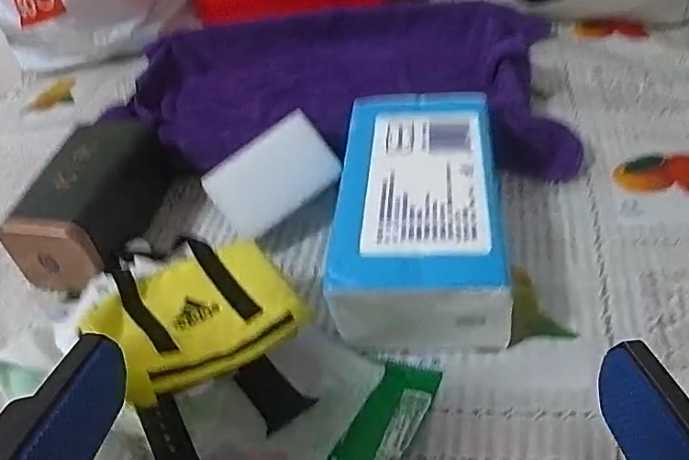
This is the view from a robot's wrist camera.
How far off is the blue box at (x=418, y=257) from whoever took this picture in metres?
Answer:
Approx. 0.268 meters.
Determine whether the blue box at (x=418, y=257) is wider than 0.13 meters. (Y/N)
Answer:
N.
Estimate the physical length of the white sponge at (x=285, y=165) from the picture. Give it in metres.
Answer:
Approx. 0.079 meters.
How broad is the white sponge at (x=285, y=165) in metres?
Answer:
Approx. 0.053 meters.
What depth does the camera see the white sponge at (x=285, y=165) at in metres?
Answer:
Approx. 0.361 meters.
